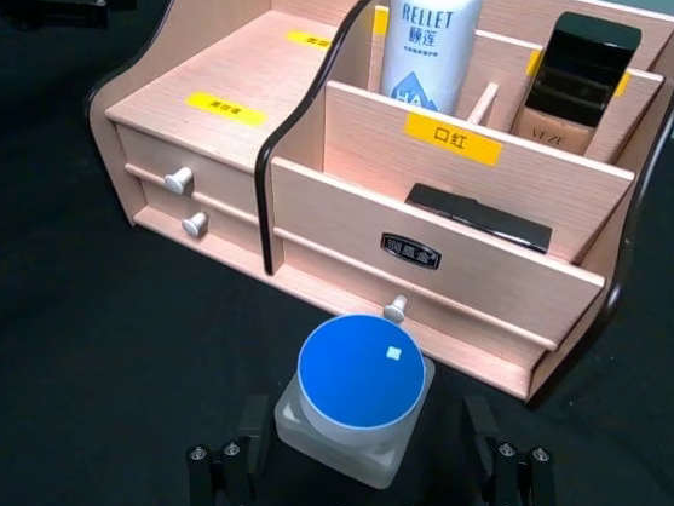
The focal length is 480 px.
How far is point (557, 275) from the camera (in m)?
0.197
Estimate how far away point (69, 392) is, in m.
0.243
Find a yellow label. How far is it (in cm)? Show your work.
Position in the image: (433, 132)
Edge pixels: (407, 121), (498, 156)
Size in the image = sqrt((498 - 407)^2 + (156 - 121)^2) = 97 px
Real size: about 4.9 cm
Distance from the camera = focal length * real size / size in the image = 480 * 4.9 / 97 = 24.2 cm
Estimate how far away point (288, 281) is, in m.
0.292
